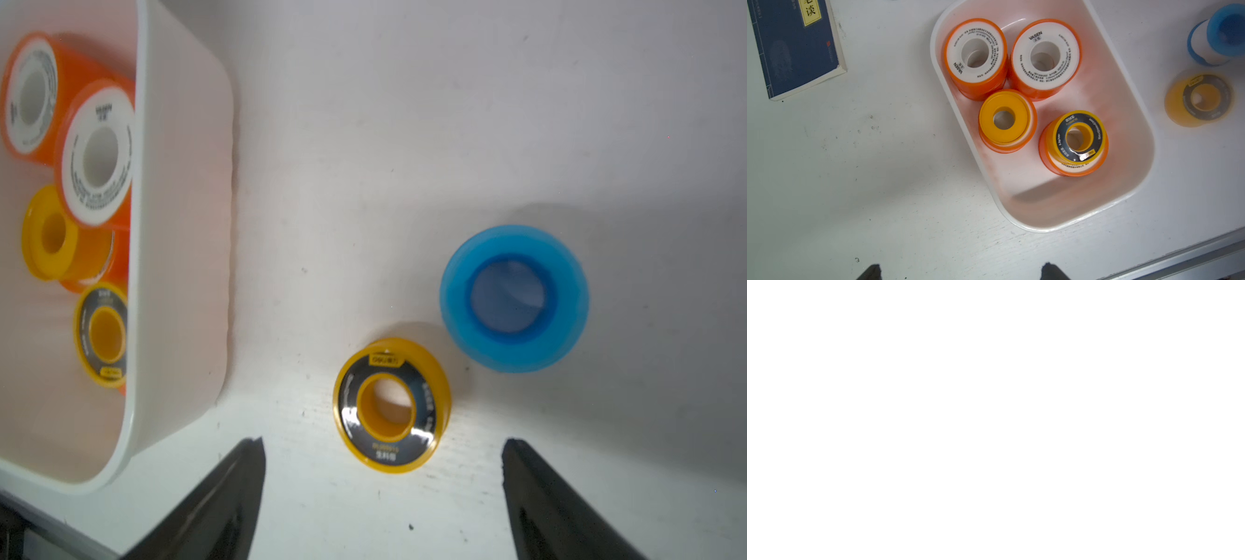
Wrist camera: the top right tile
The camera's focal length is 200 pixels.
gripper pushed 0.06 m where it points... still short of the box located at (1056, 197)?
Yes
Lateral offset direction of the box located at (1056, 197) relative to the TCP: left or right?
right
